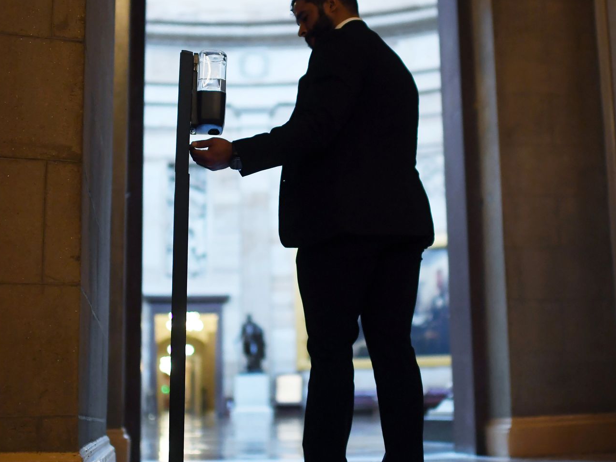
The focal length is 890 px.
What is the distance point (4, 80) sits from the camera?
2346 millimetres

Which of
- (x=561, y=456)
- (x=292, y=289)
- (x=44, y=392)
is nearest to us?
(x=44, y=392)

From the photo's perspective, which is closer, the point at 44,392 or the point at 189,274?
the point at 44,392

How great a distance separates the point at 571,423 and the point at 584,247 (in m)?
1.18

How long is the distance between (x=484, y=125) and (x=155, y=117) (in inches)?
772

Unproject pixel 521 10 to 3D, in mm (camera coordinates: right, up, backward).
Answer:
(1499, 1550, -6217)

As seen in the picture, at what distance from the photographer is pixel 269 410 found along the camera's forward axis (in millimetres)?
21049

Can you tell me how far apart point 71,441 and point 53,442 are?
0.04m

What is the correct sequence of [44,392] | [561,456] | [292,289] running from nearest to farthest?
[44,392] → [561,456] → [292,289]

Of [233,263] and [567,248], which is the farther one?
[233,263]

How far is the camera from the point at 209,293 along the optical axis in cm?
2393

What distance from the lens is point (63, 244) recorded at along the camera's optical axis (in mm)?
2316

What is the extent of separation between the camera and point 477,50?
251 inches

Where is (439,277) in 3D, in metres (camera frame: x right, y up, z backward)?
(3.11, -1.10, -21.00)

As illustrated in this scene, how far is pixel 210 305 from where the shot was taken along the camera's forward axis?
78.0 ft

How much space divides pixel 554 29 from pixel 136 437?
396cm

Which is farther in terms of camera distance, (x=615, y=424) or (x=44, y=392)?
(x=615, y=424)

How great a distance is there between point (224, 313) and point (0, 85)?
21759 millimetres

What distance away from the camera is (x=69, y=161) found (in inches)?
93.0

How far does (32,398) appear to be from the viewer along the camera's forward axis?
2230 millimetres

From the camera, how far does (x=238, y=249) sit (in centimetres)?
2434

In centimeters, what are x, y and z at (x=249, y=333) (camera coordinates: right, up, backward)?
(-146, -257, -2241)

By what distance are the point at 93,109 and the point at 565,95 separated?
4.23 metres
